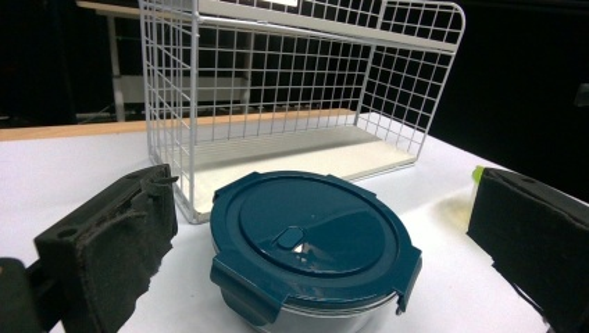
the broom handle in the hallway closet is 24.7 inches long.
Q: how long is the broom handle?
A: the broom handle is 24.7 inches long.
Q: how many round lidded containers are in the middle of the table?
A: just one
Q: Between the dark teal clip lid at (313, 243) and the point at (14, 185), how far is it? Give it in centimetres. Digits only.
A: 32.2
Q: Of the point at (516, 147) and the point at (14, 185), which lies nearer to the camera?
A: point at (14, 185)
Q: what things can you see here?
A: there's a round container with a lid, a wire rack, a pale tabletop, something with a bit of yellow-green at the right, and the black gripper fingers.
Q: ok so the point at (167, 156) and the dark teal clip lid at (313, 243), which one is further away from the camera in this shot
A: point at (167, 156)
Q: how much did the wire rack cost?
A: can't tell from the photo
